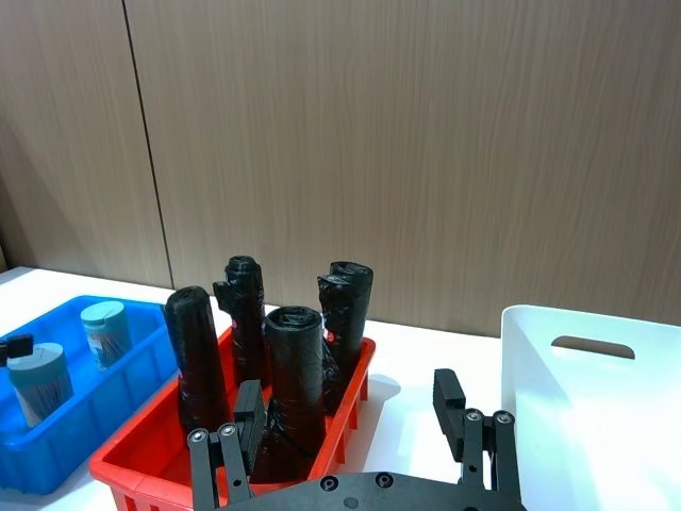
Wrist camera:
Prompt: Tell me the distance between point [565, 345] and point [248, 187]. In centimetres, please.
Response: Looks like 51.1 centimetres.

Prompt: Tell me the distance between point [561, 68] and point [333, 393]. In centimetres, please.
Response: Looks like 43.6 centimetres.

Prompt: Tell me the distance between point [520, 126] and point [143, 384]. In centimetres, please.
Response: Looks like 53.4 centimetres.

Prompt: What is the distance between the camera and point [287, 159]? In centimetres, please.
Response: That's 60.6 centimetres.

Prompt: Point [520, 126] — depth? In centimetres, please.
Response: 49.5 centimetres, roughly.

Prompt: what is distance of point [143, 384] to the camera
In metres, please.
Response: Its depth is about 0.476 metres.

